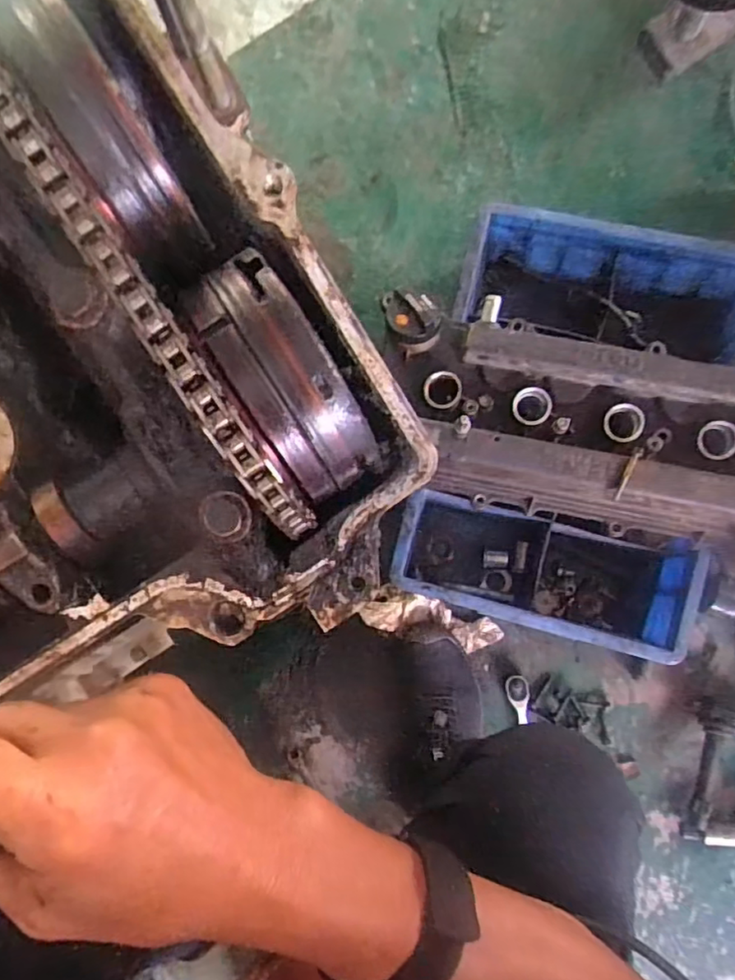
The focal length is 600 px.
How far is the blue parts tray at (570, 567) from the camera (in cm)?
67.4
